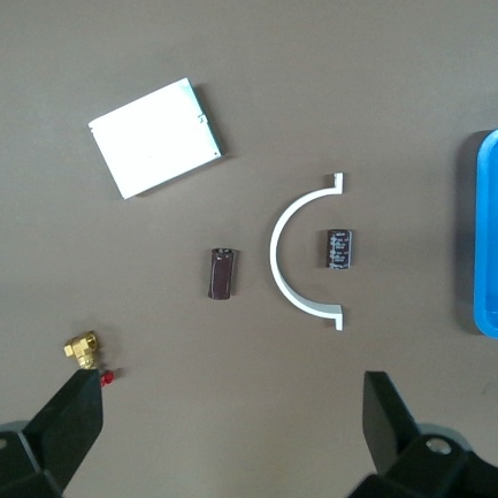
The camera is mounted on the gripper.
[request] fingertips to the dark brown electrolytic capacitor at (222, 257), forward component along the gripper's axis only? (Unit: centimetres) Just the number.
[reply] 39.8
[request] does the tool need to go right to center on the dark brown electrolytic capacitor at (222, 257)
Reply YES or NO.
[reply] NO
